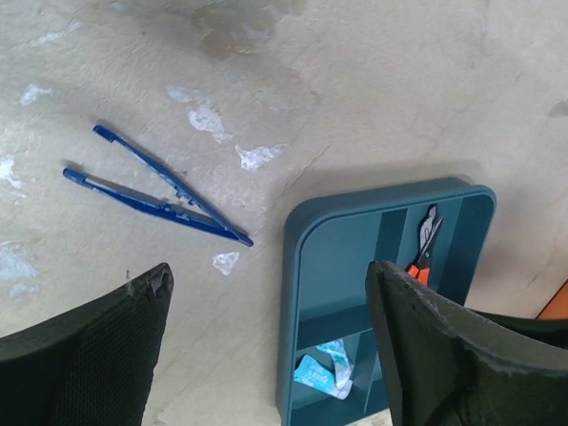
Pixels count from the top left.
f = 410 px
Does the orange scissors at x=431, y=225 appear on the left or right relative to the tool tip?
A: left
B: right
=> B
Give me the fingertip distance to the dark teal tray at x=353, y=230.
A: 14.0 centimeters
B: 9.6 centimeters
C: 20.3 centimeters
=> A
Forward distance along the gripper's pointing direction, fingertips to the orange scissors at x=431, y=225?
A: 6.5 centimeters
B: 11.0 centimeters
C: 3.9 centimeters
=> B
